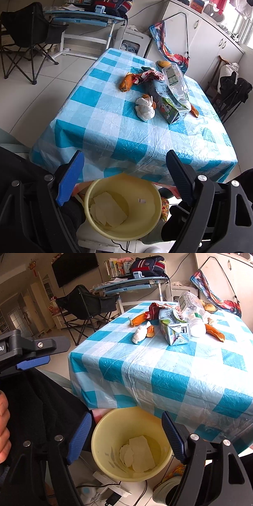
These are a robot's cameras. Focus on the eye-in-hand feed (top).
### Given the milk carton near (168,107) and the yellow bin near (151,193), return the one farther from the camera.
the yellow bin

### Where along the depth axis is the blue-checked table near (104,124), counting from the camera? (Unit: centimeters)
~22.2 cm

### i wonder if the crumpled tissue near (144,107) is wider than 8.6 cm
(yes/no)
no

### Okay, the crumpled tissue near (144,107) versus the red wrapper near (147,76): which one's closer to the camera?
the crumpled tissue

